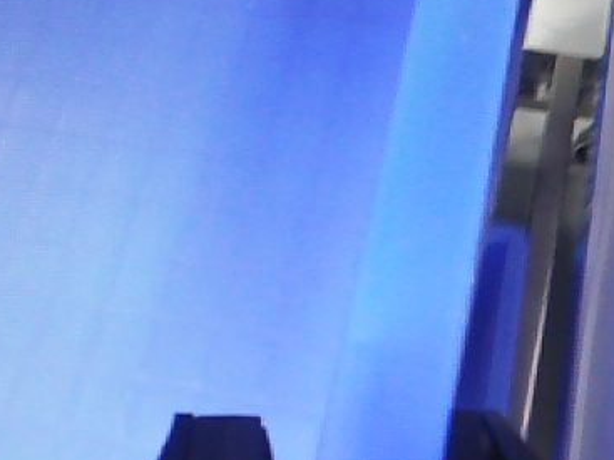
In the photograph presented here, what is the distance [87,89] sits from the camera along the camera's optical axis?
0.32 metres

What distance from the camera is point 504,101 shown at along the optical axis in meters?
0.16

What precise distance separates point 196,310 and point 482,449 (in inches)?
7.27

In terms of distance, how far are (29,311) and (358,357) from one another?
19.2 centimetres

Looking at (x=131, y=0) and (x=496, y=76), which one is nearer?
(x=496, y=76)

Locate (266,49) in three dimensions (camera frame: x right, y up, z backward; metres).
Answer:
(-0.015, 0.070, -0.320)

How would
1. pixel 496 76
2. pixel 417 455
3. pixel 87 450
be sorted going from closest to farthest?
pixel 417 455 < pixel 496 76 < pixel 87 450

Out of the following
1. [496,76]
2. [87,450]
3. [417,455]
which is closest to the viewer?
[417,455]

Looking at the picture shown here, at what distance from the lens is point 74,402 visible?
26.9 cm

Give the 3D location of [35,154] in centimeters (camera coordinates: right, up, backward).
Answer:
(-10.0, 2.8, -31.1)

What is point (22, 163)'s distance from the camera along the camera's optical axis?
310mm

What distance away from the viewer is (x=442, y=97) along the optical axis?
0.15 m

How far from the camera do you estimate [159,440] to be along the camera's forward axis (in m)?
0.26

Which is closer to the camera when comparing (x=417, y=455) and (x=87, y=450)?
(x=417, y=455)

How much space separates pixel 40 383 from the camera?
0.895ft

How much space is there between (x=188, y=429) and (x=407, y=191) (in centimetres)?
5.9

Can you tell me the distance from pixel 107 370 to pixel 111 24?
14.0 cm

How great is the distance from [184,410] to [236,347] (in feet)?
0.09

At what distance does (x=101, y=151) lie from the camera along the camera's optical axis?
0.31m

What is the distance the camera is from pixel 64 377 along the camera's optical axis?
0.27 metres

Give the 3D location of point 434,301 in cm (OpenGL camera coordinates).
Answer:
(2.0, -1.1, -12.6)

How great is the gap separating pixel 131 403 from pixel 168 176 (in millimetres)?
83
